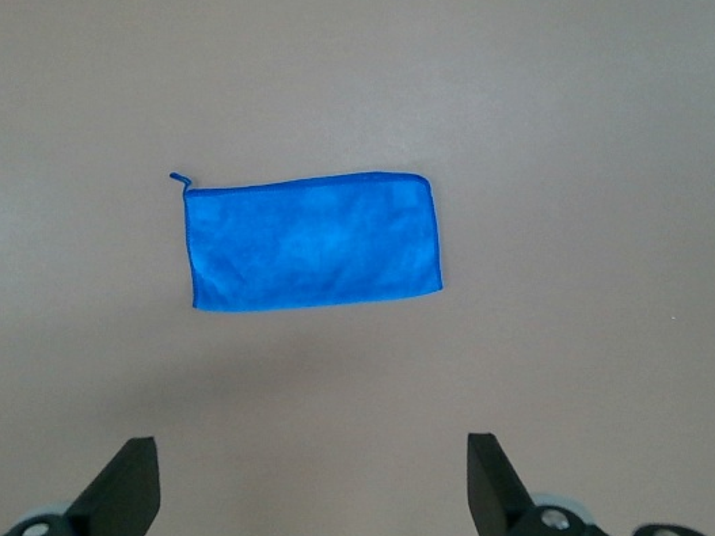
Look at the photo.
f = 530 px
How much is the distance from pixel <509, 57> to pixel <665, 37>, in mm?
182 millimetres
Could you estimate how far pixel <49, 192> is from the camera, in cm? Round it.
The camera is 60 centimetres from pixel <49, 192>.
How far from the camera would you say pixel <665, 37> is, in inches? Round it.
Looks like 24 inches.
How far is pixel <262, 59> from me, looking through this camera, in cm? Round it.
Close to 59 centimetres.
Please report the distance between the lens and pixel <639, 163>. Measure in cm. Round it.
62 centimetres from the camera.
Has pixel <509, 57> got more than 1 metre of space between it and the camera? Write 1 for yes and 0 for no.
0
